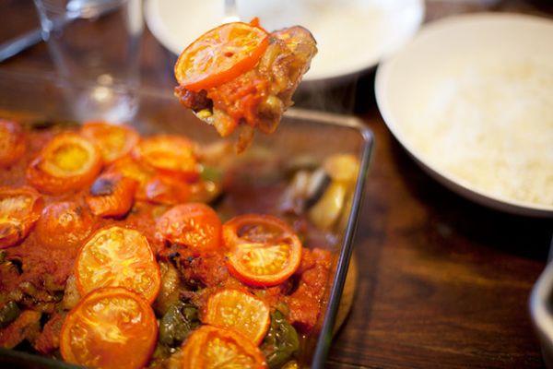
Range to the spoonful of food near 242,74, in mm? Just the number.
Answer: 420
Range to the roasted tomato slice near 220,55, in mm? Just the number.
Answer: 414
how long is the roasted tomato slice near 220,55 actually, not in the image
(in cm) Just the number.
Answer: 5.4
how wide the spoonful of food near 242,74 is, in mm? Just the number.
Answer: 79
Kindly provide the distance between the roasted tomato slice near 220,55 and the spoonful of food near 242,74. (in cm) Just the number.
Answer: 1.6
